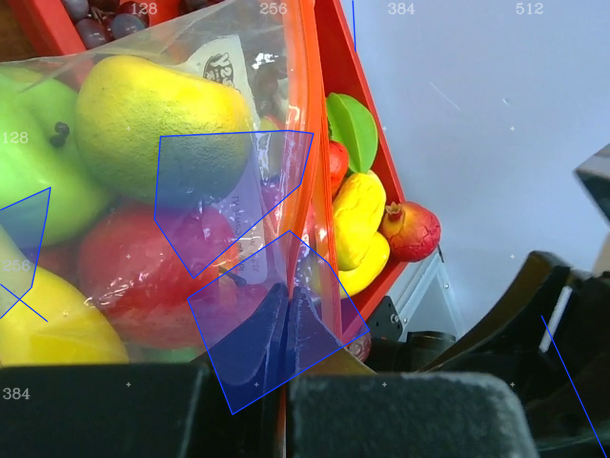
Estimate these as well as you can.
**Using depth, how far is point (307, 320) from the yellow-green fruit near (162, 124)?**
11.1 cm.

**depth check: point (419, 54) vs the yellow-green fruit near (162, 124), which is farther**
Point (419, 54).

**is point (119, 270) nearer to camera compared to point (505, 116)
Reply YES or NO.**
YES.

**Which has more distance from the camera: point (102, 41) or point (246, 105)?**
Point (102, 41).

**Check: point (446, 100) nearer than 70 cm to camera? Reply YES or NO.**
YES.

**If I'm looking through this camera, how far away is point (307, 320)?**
10.7 cm.

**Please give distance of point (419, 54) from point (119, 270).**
51.2 cm.

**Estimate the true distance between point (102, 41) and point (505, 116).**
49.1 cm.

